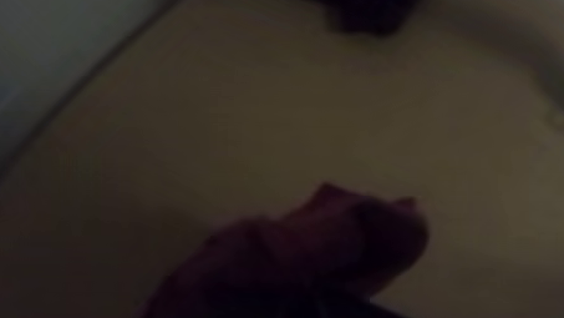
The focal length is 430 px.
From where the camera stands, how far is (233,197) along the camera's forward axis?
1.269ft

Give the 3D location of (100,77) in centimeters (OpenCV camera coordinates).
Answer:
(-22.7, -10.3, 49.8)

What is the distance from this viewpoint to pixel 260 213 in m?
0.38

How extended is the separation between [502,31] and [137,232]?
20.62 inches

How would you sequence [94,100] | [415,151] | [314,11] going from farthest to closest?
[314,11] → [94,100] → [415,151]

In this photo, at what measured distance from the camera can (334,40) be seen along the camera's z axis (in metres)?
0.51

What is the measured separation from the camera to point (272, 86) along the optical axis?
468mm

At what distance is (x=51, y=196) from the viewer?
39.7 centimetres

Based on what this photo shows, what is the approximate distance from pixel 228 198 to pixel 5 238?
0.789 feet

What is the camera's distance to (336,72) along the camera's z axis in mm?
477

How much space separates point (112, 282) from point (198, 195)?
0.368 ft

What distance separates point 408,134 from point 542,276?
19.2 centimetres

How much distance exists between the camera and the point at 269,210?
0.38 m

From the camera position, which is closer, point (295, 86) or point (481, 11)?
point (295, 86)

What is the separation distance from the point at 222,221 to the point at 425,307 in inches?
7.39

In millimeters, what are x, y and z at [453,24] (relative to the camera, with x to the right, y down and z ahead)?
(231, -186, 532)

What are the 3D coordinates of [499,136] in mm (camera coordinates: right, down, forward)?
(230, -26, 415)

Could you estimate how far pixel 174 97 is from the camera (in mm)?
466

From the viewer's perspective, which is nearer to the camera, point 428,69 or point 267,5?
point 428,69

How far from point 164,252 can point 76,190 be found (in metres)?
0.13

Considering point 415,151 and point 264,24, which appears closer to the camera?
point 415,151

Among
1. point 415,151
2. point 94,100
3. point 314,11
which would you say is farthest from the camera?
point 314,11

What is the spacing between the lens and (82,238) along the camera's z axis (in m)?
0.37
